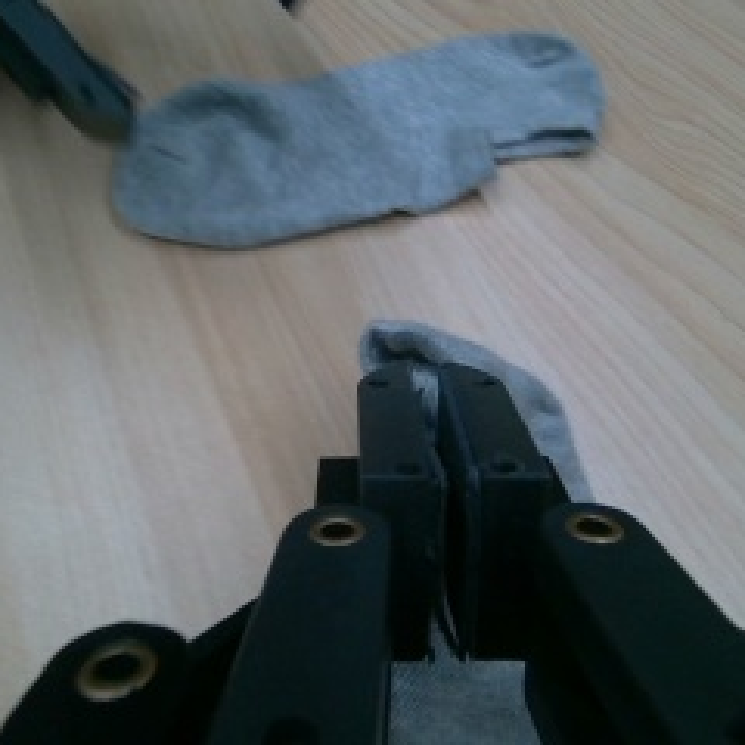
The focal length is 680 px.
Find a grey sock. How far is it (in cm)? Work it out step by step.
Pixel: (259, 162)
Opposite edges: (115, 183), (599, 101)
Apparent span = sqrt((599 - 115)^2 + (183 - 101)^2) = 491 px
Real span ≈ 17.7 cm
Depth = focal length * real span / apparent span = 680 * 17.7 / 491 = 24.5 cm
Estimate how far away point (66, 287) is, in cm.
20.7
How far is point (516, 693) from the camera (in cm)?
14.0
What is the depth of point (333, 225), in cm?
22.2
